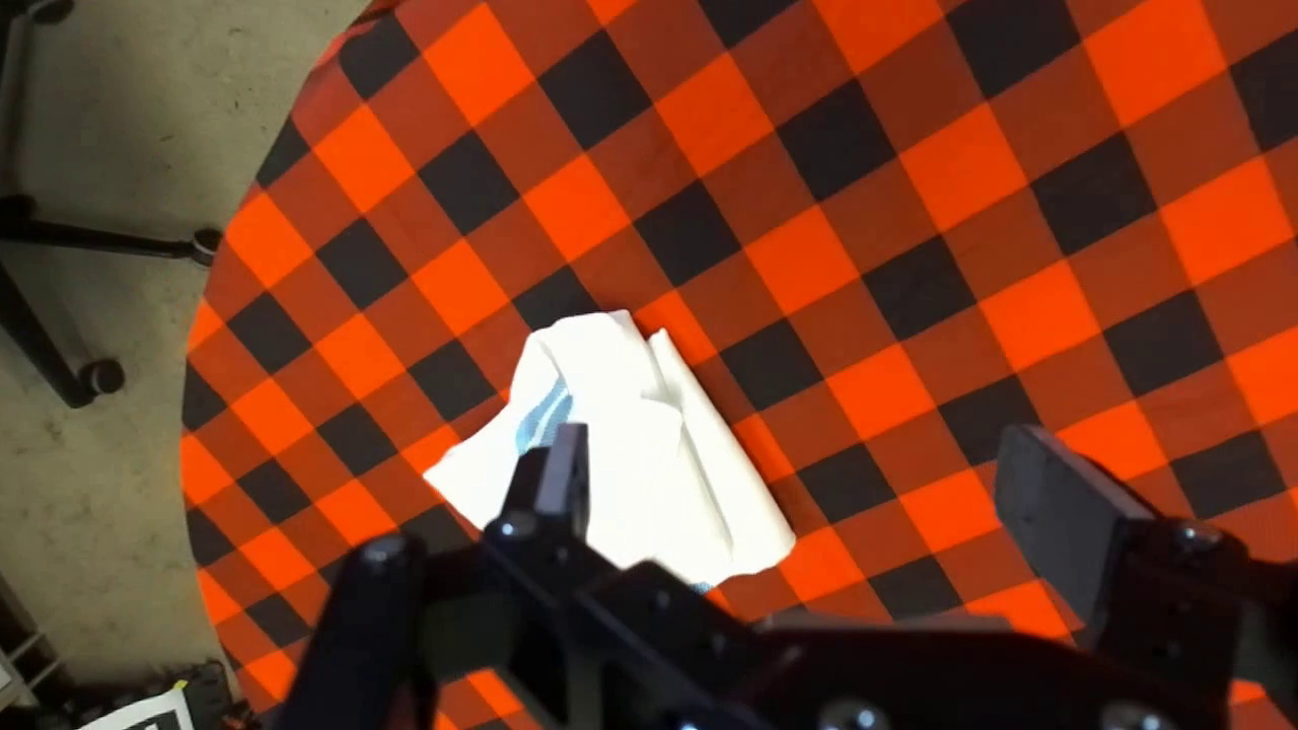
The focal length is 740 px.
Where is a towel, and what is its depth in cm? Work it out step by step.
Position in the image: (687, 515)
Endpoints: (511, 383), (758, 570)
Size in the image = sqrt((758 - 511)^2 + (570 - 383)^2) = 310 px
Real size ≈ 17.5 cm
Depth = focal length * real size / size in the image = 740 * 17.5 / 310 = 41.8 cm
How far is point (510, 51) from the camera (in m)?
0.358
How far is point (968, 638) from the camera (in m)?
0.095
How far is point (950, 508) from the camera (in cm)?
40.7
